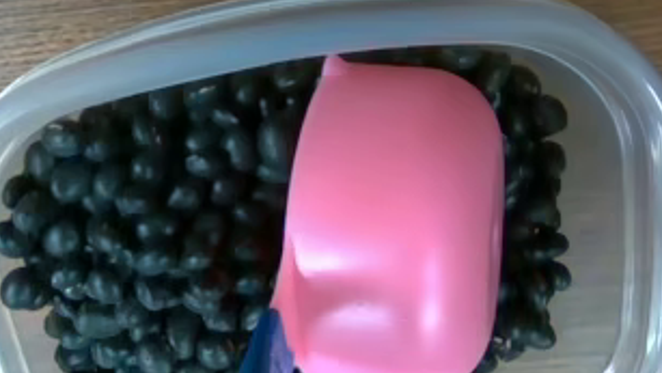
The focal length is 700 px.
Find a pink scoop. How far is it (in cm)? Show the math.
Pixel: (387, 289)
Edges: (287, 218), (501, 246)
Apparent size = √((501 - 287)² + (246 - 218)²) = 216 px
Actual size ≈ 4.2 cm
Depth = focal length · actual size / apparent size = 700 · 4.2 / 216 = 13.6 cm
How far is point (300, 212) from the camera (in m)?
0.13
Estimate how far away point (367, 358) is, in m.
0.13
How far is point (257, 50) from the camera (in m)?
0.14
